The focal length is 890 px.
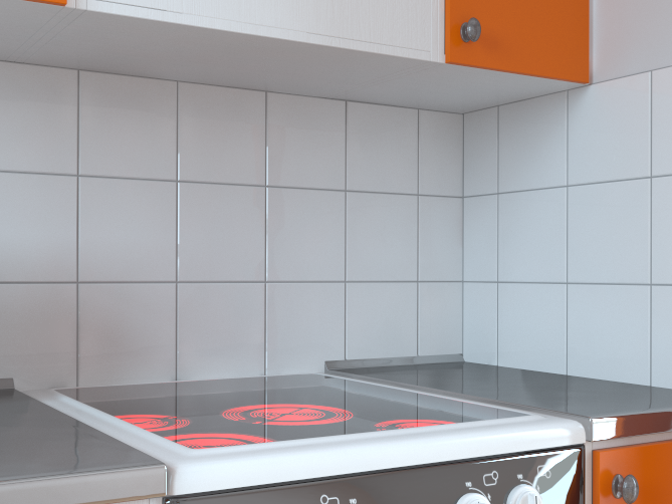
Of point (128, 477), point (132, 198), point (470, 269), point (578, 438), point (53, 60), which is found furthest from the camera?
point (470, 269)

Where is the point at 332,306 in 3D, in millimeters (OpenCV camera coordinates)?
(-7, 111, 1810)

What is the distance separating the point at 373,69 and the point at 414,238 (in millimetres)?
473

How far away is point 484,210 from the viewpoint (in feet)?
6.37

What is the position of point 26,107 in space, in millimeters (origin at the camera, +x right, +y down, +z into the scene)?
(-524, -244, 1477)

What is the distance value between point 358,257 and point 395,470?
828mm

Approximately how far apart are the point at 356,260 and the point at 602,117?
54 centimetres

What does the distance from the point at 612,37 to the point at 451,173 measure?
45 cm

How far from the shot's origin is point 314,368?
5.85 ft

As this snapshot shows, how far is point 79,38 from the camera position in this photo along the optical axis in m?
1.33

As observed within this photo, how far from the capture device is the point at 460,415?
1242 millimetres

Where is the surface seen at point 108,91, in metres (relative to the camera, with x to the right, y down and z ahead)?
(-0.40, -0.28, 1.56)

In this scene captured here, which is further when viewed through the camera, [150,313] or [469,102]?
[469,102]

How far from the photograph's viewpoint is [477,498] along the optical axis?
1096mm

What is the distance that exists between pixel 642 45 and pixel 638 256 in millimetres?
372

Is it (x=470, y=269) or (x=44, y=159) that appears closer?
(x=44, y=159)

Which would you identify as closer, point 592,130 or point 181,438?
point 181,438

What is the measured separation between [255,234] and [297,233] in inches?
3.8

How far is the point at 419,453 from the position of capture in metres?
1.07

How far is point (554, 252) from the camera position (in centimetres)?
177

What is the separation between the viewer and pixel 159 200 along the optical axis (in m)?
1.61

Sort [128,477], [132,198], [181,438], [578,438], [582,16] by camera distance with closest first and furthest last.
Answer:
1. [128,477]
2. [181,438]
3. [578,438]
4. [132,198]
5. [582,16]

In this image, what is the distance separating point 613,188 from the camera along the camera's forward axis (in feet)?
5.45
